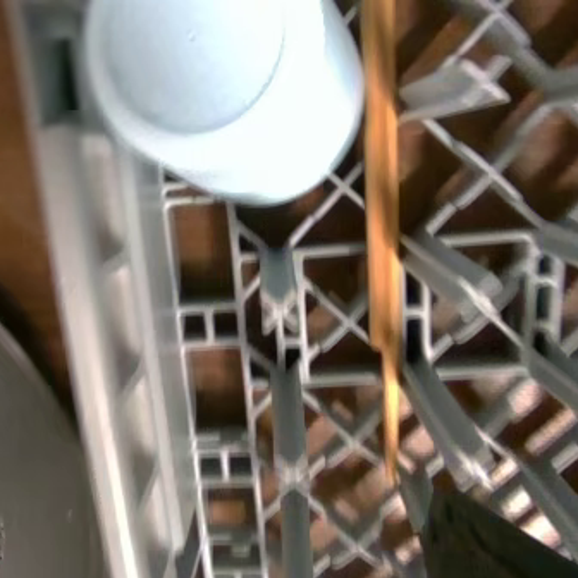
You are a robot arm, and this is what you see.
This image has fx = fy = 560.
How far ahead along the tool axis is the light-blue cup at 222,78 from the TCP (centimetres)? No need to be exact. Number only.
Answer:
7
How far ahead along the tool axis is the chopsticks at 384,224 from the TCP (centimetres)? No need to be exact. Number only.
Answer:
13
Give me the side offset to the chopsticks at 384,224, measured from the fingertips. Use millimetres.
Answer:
right: 65
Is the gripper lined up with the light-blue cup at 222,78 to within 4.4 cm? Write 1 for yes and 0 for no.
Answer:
0
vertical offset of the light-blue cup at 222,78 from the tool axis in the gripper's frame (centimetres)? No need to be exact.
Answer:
up: 7
